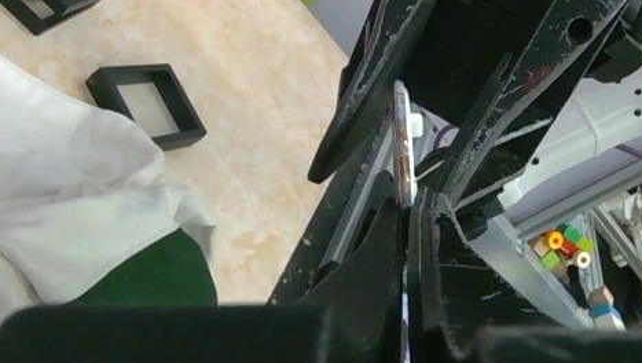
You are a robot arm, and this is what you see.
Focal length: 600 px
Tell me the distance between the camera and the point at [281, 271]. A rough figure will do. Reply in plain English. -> Depth: 52 cm.
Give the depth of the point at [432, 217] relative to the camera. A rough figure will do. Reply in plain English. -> I'd estimate 12 cm.
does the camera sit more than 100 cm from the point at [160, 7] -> No
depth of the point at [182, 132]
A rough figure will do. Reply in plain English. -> 49 cm or so.
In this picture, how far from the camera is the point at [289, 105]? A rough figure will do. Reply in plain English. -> Its depth is about 65 cm.
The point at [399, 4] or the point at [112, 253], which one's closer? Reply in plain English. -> The point at [399, 4] is closest.
